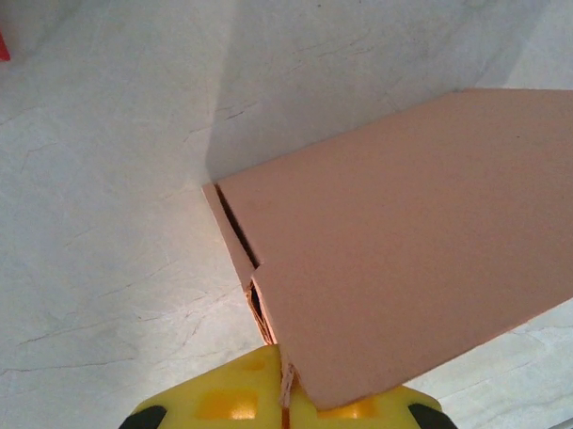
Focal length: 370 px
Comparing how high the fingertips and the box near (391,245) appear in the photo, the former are lower.
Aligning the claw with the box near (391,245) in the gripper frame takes 28 mm right and 26 mm up.
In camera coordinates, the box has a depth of 97 mm.
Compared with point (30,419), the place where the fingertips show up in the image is higher.
